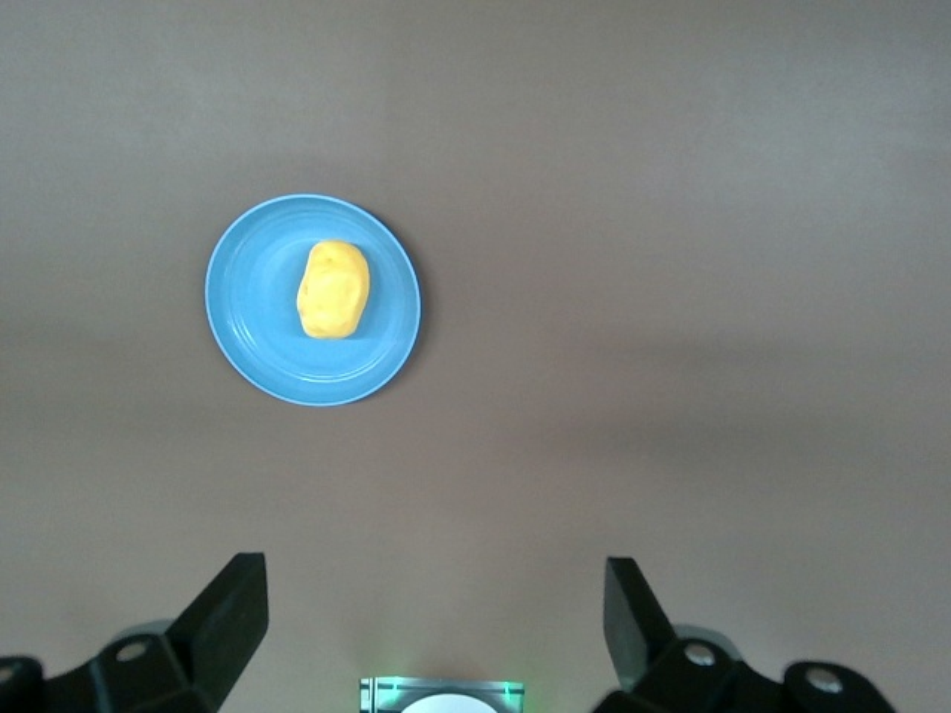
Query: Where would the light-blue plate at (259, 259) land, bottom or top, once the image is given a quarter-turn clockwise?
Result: top
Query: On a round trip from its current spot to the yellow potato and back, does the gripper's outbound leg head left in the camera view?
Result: yes
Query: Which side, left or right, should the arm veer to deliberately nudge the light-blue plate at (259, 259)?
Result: left
